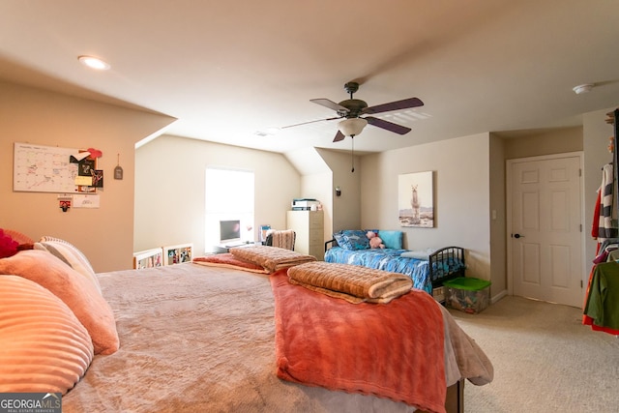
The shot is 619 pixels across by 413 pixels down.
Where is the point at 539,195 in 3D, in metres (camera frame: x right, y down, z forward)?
(3.38, -0.16, 4.11)

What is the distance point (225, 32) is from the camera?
1.76 meters

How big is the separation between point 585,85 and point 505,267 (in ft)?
9.26

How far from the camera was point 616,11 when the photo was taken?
156 cm

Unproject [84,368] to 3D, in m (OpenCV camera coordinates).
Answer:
(-0.63, 0.45, 0.78)

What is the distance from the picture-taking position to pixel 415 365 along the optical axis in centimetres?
112

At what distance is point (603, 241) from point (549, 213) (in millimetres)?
1564

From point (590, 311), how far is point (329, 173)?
3880mm

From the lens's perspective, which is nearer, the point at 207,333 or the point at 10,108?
the point at 207,333

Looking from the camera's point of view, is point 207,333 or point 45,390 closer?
point 45,390

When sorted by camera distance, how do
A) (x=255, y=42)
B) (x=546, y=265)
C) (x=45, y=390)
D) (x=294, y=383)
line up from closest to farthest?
(x=45, y=390)
(x=294, y=383)
(x=255, y=42)
(x=546, y=265)

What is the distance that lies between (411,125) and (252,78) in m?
2.20

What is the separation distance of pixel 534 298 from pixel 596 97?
9.36ft

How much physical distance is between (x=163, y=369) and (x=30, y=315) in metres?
0.37

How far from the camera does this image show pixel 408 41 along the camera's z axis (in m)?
1.84

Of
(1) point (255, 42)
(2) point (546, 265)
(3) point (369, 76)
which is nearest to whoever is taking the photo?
(1) point (255, 42)

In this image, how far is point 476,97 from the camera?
2.74 meters

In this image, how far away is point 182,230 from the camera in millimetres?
4246

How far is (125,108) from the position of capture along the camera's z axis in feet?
9.93

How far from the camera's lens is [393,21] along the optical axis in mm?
1658

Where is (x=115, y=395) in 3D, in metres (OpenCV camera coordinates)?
(-0.49, 0.48, 0.71)

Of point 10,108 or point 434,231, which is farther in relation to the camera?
point 434,231

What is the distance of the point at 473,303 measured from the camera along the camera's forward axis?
11.7ft
